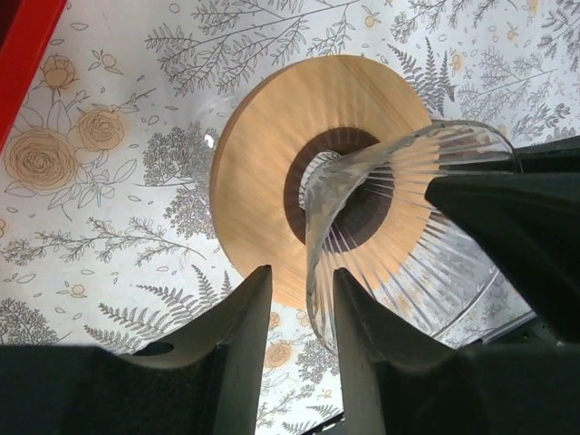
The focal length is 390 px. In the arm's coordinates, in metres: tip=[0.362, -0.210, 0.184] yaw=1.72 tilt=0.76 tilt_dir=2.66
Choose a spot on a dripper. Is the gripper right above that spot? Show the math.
Dripper: at (393, 227)
Spot straight below the gripper: (272, 248)
Error right in the picture ≈ 0.063 m
Error up in the picture ≈ 0.003 m
Picture right, in the arm's axes = (cos(yaw), sin(yaw)) = (cos(1.72), sin(1.72)) = (-0.149, 0.989)
Picture up, in the arm's axes = (-sin(yaw), cos(yaw)) = (-0.989, -0.149)
Move = error right * picture right + error up * picture up = 0.063 * (-0.149, 0.989) + 0.003 * (-0.989, -0.149) = (-0.012, 0.062) m
New position = tip + move = (0.362, -0.210) + (-0.012, 0.062) = (0.350, -0.148) m
Length of the move = sqrt((-0.012)^2 + 0.062^2) = 0.063 m
Lined up (within 0.02 m)? 0.063 >= 0.02, so no
